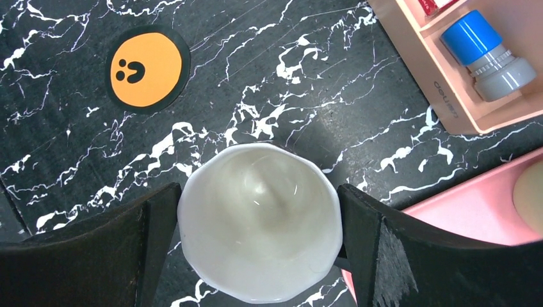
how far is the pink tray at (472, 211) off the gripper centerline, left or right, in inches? right by 6.8 in
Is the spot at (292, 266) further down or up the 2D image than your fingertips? down
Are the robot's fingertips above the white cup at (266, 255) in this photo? yes
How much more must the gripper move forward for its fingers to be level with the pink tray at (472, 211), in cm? approx. 2.6 cm
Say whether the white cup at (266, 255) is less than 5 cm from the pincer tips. yes
